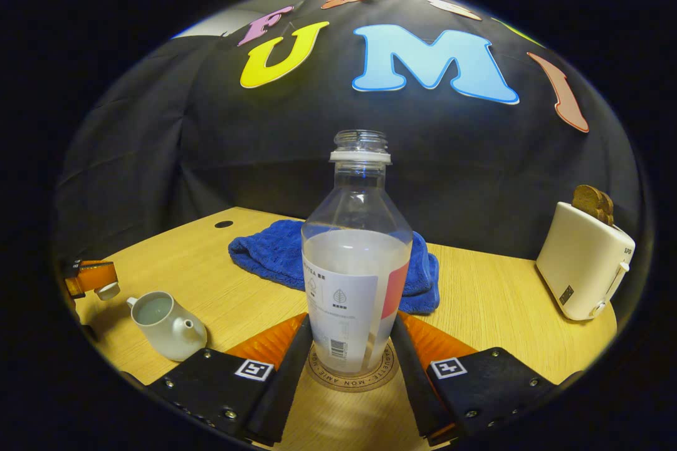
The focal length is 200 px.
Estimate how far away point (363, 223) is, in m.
0.087
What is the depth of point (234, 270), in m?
0.304
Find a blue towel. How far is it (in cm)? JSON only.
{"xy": [266, 252], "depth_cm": 31.8}
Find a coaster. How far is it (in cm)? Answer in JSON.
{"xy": [319, 373], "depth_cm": 13.1}
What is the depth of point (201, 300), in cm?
21.8
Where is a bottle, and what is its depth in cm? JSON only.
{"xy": [355, 229], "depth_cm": 8.6}
